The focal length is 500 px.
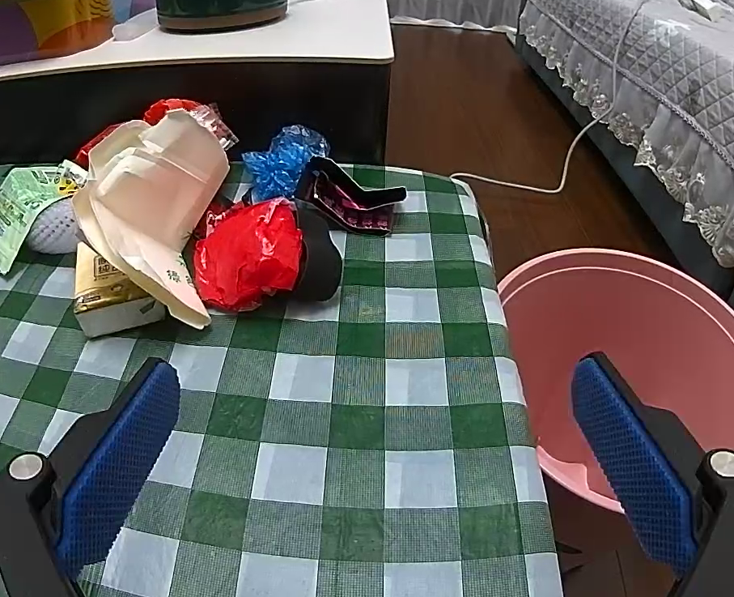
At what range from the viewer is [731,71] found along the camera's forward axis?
0.530 metres

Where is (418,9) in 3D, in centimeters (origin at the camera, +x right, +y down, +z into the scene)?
(23.4, -129.1, 195.8)

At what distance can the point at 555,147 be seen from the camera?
113.9 cm

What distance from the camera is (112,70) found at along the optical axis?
35.5 centimetres

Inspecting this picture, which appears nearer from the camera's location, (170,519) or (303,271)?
(170,519)

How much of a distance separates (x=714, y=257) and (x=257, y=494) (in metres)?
0.696

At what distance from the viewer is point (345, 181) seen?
34.3 centimetres

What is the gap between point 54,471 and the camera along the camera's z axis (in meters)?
0.069

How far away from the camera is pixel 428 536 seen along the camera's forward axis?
200 millimetres

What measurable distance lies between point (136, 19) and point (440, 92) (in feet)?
3.645

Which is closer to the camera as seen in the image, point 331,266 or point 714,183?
point 331,266

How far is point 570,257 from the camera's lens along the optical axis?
0.397 metres

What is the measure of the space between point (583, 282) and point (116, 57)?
1.517ft

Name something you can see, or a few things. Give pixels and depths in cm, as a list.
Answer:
- dark patterned wrapper (353, 199): 34.9 cm
- pink bin (641, 335): 41.9 cm

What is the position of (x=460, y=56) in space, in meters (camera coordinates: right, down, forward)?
(0.356, -0.901, 1.685)

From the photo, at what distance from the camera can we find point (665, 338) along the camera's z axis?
0.402 metres

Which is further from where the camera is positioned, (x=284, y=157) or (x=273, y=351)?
(x=284, y=157)
